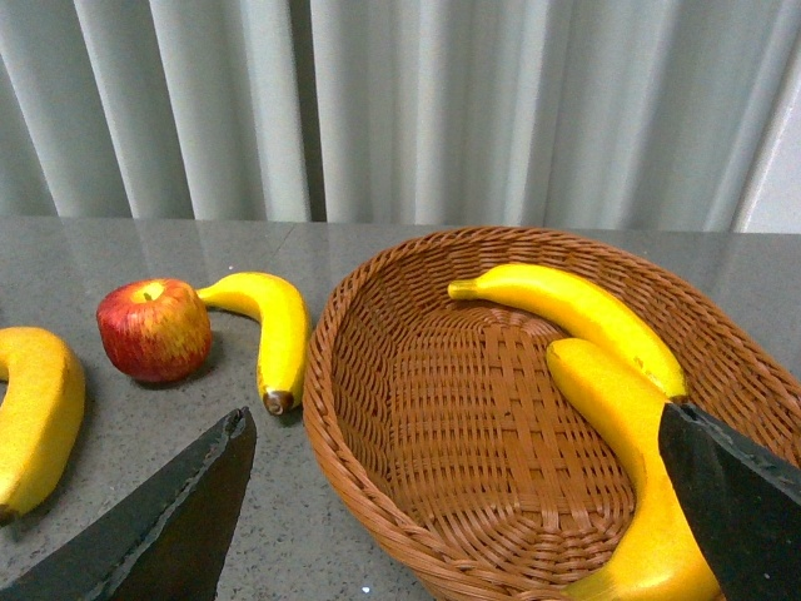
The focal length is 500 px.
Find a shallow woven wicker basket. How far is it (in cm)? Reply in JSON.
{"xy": [446, 438], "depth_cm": 29.7}
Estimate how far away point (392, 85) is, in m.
0.590
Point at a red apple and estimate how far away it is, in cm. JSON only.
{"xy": [154, 326], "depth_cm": 32.7}
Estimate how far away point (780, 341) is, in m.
0.415
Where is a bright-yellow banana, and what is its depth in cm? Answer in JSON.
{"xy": [557, 294], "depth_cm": 38.5}
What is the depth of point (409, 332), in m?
0.392
